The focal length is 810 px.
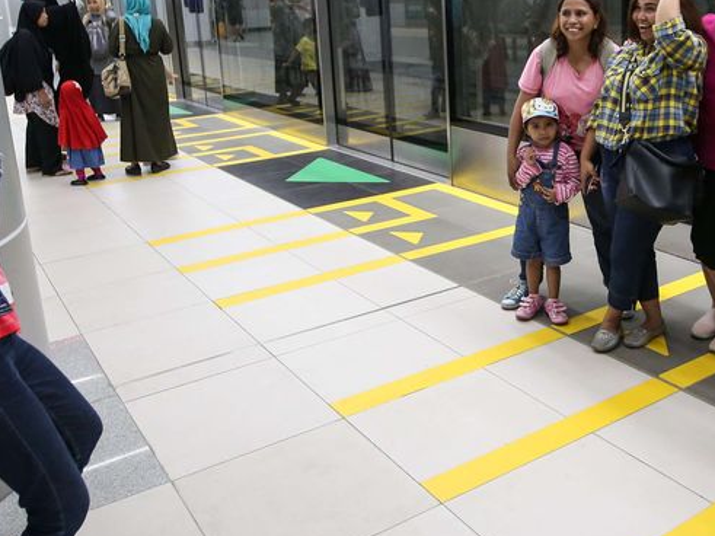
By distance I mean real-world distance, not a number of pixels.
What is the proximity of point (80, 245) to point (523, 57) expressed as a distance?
359 centimetres

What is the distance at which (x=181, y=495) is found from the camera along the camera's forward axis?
119 inches

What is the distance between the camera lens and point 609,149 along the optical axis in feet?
11.3

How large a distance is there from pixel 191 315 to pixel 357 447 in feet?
5.74

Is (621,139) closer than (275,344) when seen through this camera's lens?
Yes

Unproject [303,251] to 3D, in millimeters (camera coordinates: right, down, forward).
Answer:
(-339, -131, 5548)

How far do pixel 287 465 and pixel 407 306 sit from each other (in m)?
1.53

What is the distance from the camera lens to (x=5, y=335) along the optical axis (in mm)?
2049

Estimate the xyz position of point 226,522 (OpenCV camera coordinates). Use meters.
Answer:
(-0.41, 0.83, 2.84)

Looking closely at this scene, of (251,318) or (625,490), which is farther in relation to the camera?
(251,318)

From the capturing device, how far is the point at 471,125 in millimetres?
6698

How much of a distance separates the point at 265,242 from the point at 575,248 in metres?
2.17

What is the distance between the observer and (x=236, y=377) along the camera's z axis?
3.83 m

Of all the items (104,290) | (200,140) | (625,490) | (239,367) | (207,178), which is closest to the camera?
(625,490)

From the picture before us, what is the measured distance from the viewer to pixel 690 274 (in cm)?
461

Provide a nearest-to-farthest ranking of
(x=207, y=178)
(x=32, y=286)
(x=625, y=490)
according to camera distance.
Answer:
(x=625, y=490) < (x=32, y=286) < (x=207, y=178)

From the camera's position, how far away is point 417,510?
2.78 m

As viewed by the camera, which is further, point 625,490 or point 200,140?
point 200,140

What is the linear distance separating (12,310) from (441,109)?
18.8ft

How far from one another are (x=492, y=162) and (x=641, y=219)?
310 cm

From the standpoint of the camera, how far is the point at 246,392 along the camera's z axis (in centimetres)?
369

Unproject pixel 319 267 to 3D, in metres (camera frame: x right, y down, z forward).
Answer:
(-0.22, -0.02, 5.20)

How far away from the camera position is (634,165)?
3.30 meters
